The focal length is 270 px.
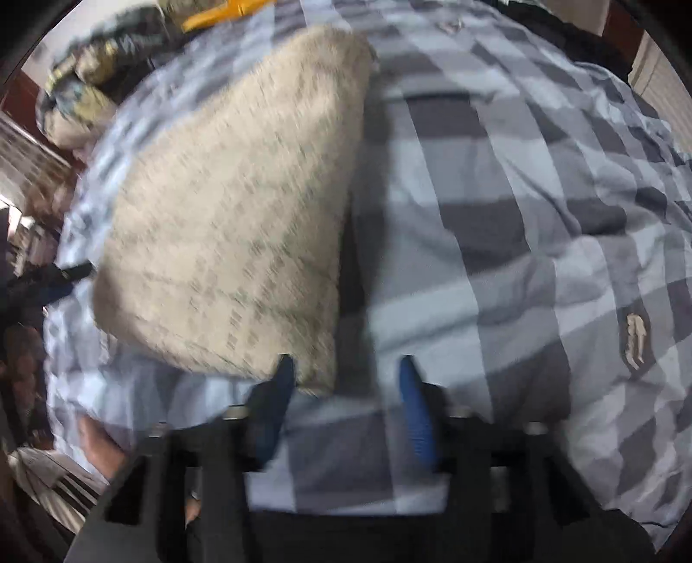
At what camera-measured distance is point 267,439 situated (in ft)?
0.222

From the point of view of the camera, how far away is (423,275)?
13.1 cm

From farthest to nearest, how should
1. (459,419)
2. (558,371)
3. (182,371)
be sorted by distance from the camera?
(182,371) > (558,371) > (459,419)

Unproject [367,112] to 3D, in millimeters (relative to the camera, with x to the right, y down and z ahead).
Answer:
(17, -140, 170)

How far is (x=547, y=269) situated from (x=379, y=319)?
10.1 centimetres

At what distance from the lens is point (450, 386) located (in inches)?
4.67

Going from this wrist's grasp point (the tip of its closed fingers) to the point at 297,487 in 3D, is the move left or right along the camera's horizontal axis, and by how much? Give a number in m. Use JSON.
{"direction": "left", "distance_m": 0.028}

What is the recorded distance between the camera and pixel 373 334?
13.4cm

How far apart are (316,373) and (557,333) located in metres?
0.130

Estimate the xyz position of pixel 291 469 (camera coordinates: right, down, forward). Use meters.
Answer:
(-0.030, 0.097, 0.124)

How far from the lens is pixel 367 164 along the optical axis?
15.7 centimetres

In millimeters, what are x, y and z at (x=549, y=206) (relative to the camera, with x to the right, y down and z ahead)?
(131, -57, 128)

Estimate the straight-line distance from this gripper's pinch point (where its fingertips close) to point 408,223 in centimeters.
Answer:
8.4

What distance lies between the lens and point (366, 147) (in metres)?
0.161

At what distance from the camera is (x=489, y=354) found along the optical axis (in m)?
0.117

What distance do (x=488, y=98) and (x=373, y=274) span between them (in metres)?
0.178

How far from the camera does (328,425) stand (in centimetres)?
12.8

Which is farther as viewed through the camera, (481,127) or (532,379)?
(481,127)

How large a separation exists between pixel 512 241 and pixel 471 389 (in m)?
0.082

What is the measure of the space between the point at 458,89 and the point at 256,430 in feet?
0.848

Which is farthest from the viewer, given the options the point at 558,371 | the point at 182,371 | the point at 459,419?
the point at 182,371

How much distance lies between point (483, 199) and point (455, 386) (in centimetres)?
10.4

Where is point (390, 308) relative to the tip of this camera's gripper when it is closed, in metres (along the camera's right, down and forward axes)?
(0.021, -0.030, 0.004)

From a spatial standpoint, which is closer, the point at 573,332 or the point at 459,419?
the point at 459,419

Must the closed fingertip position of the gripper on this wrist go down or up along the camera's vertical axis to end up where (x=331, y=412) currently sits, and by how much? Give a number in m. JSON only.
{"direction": "down", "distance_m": 0.024}

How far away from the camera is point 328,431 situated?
0.416 feet
